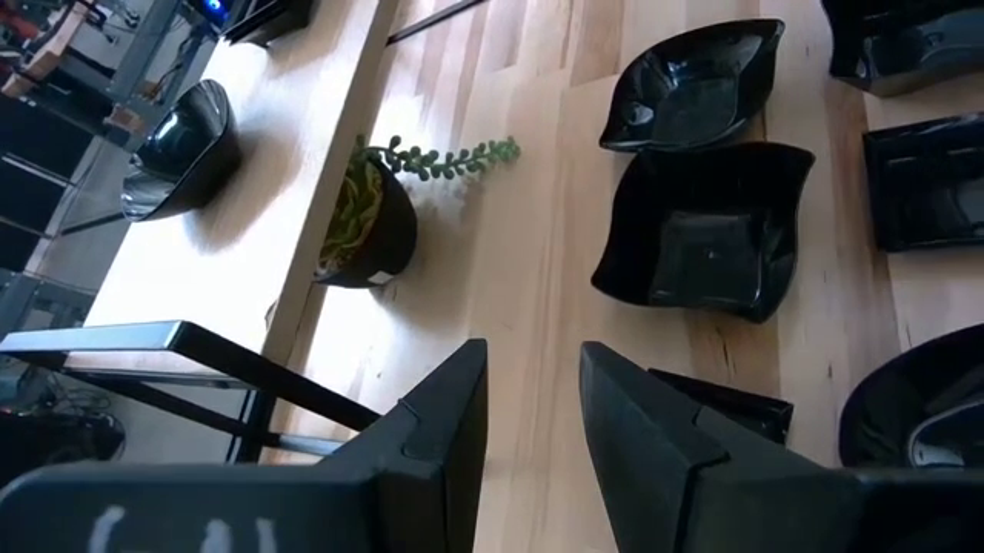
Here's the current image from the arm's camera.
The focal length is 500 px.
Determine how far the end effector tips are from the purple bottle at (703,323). I can't tell, because I don't see any purple bottle.
Measure the sideways offset of the small potted plant at (366,223) from the jaws. 9.9 centimeters left
